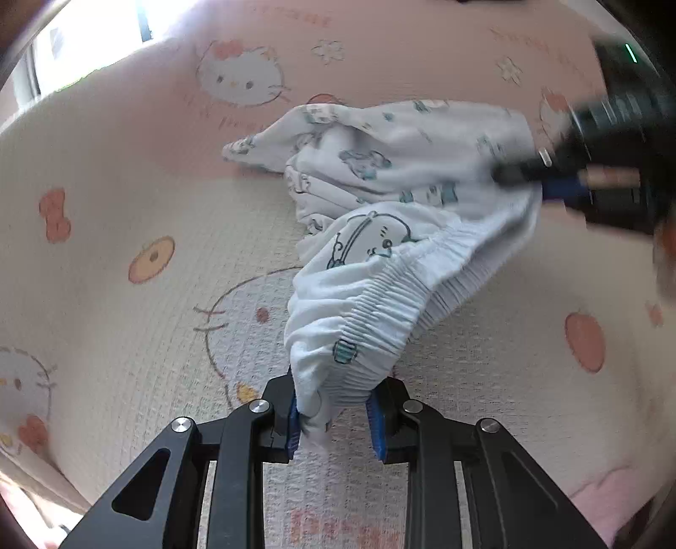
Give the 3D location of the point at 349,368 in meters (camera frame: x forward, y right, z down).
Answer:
(0.080, 0.004, 0.026)

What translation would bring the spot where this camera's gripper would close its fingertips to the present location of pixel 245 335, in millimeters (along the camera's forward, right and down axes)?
(20, -55, -5)

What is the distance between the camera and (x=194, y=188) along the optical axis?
26.4 centimetres

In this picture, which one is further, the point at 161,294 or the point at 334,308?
the point at 161,294

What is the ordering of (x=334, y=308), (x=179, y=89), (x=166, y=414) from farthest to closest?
(x=179, y=89) > (x=166, y=414) > (x=334, y=308)

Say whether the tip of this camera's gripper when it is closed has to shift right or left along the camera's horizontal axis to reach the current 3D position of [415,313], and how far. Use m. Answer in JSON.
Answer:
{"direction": "right", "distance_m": 0.026}

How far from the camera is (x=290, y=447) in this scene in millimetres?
66

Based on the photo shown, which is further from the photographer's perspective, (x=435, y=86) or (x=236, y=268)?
(x=435, y=86)

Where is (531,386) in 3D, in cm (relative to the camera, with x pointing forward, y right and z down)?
(11.6, 11.7, 6.0)

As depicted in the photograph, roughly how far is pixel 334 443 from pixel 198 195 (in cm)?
27.7

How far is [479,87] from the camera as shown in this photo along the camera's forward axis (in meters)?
0.275

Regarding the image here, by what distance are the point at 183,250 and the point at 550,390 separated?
300 mm

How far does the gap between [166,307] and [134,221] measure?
146 mm

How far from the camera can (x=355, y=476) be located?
101mm

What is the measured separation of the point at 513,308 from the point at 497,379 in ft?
0.176

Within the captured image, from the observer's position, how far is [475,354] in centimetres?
13.4

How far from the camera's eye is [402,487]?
3.77 inches

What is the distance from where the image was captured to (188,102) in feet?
0.937

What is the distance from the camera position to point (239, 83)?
0.323 m

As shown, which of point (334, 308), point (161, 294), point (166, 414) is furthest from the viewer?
point (161, 294)

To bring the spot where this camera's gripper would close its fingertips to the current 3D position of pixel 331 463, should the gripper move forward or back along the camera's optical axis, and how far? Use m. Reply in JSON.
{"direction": "back", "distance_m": 0.025}

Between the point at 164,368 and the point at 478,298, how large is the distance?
21.3 cm

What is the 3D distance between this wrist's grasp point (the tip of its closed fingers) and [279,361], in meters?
0.034

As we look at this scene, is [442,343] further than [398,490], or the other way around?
[442,343]

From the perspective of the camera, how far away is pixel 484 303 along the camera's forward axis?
0.502 feet

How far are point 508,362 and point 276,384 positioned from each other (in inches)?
5.15

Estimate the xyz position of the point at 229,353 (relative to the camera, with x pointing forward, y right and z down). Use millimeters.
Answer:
(143, -64, 40)
